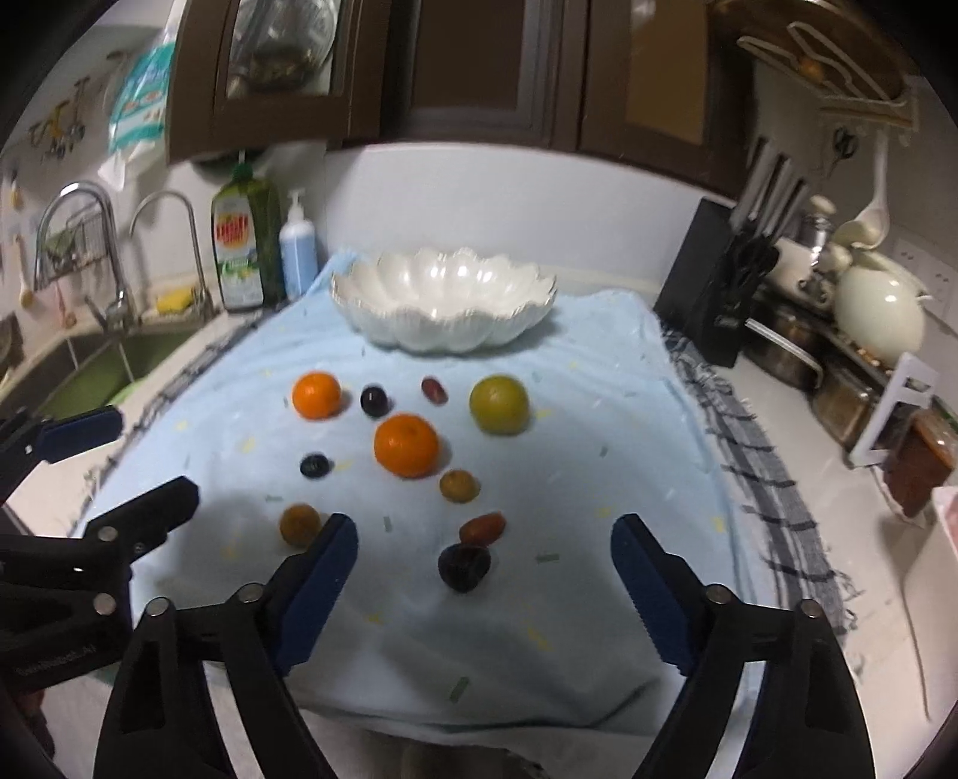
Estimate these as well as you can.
Can the hand, opened 2.1 cm, get around the orange fruit at (407, 442)?
Answer: no
distance from camera to the light blue cloth at (550, 642)?
Answer: ~16.4 cm
How far is the light blue cloth at (550, 642) away from the small dark round fruit at (464, 564)?
Answer: ~6.4 cm
Measure the straight-line distance from the orange fruit at (407, 442) to the white scalloped bowl at (437, 301).
Answer: ~33.1 cm
Which one's further back, the white scalloped bowl at (437, 301) or the orange fruit at (407, 442)?
Answer: the white scalloped bowl
